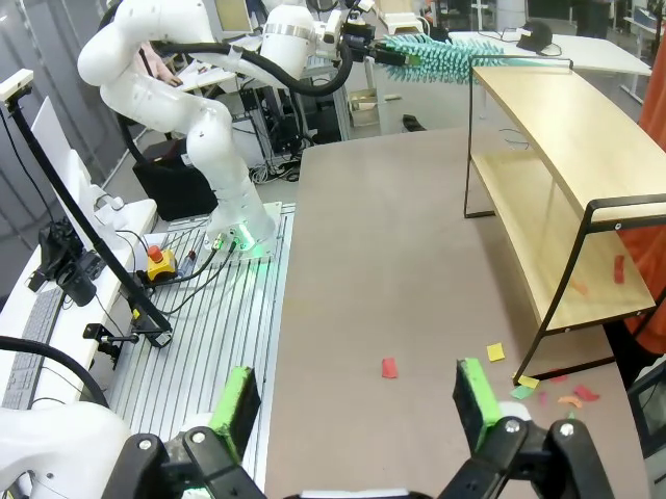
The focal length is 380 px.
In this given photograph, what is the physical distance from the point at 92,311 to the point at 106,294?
2.63 inches

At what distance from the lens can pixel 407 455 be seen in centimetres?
48.9

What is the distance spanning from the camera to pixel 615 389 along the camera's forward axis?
0.43 metres

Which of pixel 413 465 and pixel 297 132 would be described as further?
pixel 297 132

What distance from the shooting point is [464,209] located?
0.77 m

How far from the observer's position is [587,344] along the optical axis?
0.50 metres

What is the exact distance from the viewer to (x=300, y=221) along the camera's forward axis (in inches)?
35.84

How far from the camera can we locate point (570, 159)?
31.9cm

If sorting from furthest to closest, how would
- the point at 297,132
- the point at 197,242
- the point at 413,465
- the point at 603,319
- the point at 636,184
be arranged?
1. the point at 297,132
2. the point at 197,242
3. the point at 413,465
4. the point at 603,319
5. the point at 636,184

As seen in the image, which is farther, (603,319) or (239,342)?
(239,342)

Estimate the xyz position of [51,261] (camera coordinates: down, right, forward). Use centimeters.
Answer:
(0.6, -89.2, 103.3)

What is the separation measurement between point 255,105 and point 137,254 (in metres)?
1.36

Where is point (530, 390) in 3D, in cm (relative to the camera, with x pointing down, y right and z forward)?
(19.7, 31.3, 48.9)

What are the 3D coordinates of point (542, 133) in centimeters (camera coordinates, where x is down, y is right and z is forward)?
(-14.1, 24.7, 35.9)

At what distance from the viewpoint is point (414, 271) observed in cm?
71.1

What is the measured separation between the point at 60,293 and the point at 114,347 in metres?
0.26

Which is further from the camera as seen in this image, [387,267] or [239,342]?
[239,342]

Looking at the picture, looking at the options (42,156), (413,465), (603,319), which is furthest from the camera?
(42,156)

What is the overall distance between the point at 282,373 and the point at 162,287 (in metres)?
0.63

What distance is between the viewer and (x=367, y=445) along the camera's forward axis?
519 millimetres

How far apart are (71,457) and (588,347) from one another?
2.398 ft

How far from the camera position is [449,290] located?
2.162 feet

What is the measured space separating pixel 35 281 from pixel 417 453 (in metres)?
1.26
